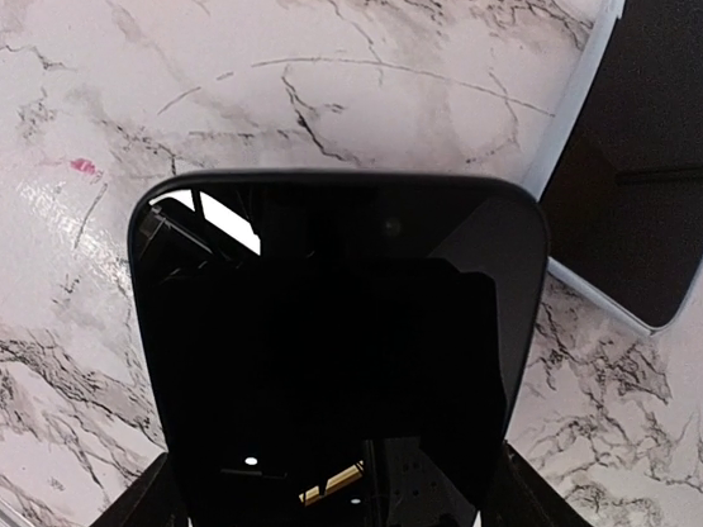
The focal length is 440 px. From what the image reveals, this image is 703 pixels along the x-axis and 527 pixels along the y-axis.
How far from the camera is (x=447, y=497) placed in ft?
0.31

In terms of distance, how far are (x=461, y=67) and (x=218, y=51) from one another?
70mm

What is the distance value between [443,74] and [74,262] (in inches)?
4.88

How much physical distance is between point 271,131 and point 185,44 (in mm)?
38

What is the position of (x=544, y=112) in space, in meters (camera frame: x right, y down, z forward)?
(0.059, -0.046, 0.119)

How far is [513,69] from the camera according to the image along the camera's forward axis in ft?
0.38

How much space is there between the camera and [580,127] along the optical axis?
0.357 feet

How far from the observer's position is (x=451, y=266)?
0.267 ft

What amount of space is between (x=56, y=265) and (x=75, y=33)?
7.4 cm

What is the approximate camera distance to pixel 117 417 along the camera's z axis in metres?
0.12

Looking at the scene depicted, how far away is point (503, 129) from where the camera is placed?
0.12 metres

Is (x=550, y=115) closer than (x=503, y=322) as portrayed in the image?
No

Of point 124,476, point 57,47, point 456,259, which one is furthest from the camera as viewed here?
point 124,476

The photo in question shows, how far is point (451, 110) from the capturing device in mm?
117

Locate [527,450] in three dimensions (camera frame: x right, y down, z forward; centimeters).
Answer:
(6.2, 6.5, 13.6)

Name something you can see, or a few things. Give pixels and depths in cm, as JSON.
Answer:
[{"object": "phone case", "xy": [650, 171], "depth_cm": 11.2}]

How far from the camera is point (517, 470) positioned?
8.1 centimetres

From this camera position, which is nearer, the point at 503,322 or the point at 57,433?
the point at 503,322
